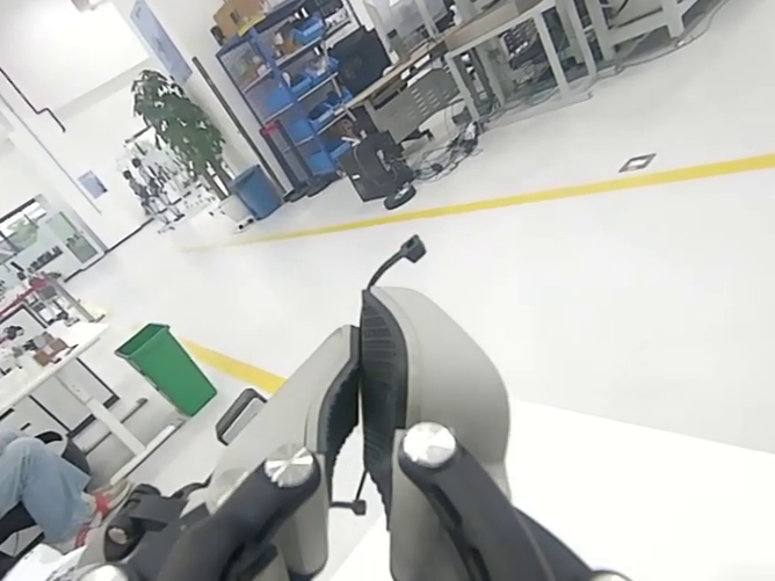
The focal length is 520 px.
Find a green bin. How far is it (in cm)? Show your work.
Pixel: (156, 354)
Edges: (135, 334), (205, 404)
Apparent span = √((205 − 135)² + (404 − 334)²) = 99 px
Actual span ≈ 48.9 cm
Distance from the camera = focal length × actual span ÷ apparent span = 520 × 48.9 ÷ 99 = 256.8 cm
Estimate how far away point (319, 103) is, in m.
5.151
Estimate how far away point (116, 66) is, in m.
6.698
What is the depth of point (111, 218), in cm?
677.5
